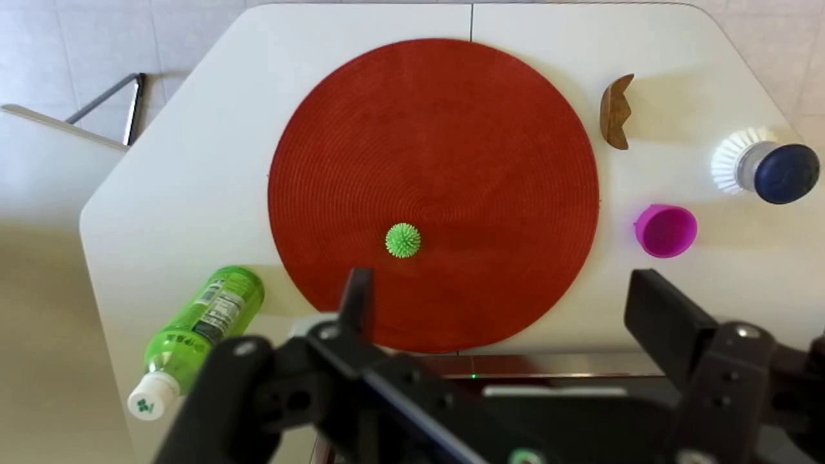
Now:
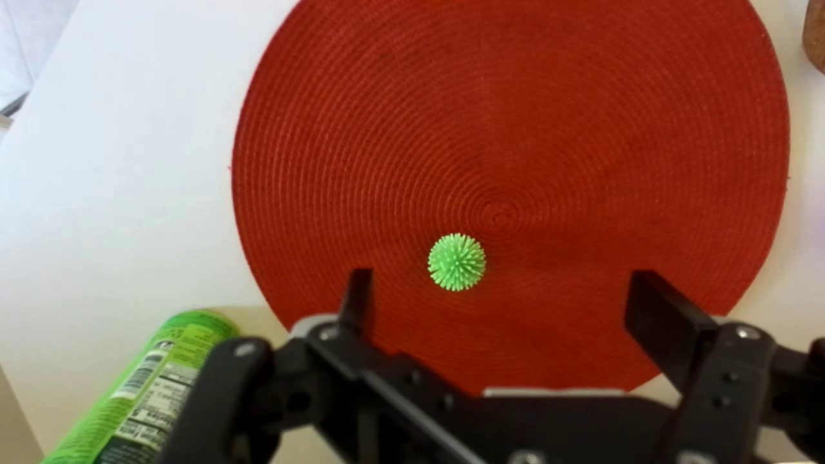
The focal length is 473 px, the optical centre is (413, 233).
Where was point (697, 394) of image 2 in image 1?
on the gripper
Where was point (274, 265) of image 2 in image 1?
[289, 238]
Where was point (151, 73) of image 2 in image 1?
[226, 116]
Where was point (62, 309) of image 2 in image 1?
[145, 262]
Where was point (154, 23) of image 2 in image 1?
[232, 89]
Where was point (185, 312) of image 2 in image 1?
[229, 266]
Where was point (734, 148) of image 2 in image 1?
[567, 181]
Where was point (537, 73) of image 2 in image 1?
[452, 132]
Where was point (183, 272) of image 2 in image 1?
[229, 240]
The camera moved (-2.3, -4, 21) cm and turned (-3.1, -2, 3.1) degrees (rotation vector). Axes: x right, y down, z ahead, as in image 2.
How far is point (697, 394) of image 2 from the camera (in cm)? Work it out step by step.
Match in image 1: it moves with the camera, so can't triangulate
Depth by eye ≈ 8.7 cm
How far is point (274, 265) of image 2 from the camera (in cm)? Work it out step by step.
Match in image 1: (289, 238)
Lens distortion: small
With the camera's turn undone = (289, 238) rotated by (3.1, 2, -3.1) degrees = (306, 219)
Shift in y = 219 - 265 = -46 px
Pixels from centre = 219 - 233 = -14 px
Depth = (focal length · move down - pixels from centre · move ahead) / shift = (473 · (-4) - (-14) · 21) / (-46) = (-1892 - (-294)) / (-46) = -1598 / (-46) = 34.7 cm
